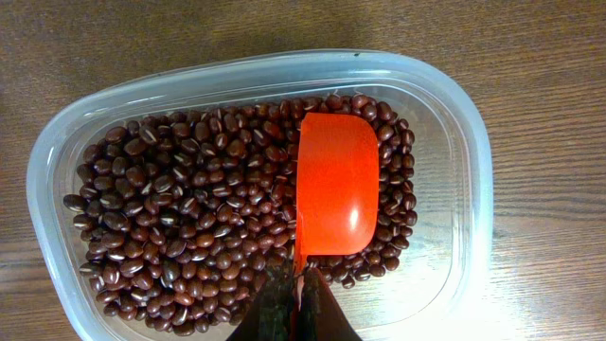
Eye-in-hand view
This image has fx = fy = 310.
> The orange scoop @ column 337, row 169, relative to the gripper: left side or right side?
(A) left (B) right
(B)
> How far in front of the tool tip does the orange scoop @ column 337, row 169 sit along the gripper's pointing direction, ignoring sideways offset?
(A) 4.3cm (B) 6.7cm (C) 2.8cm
(C)
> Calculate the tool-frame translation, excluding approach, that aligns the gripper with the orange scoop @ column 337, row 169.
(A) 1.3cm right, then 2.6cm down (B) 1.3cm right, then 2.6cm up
(B)
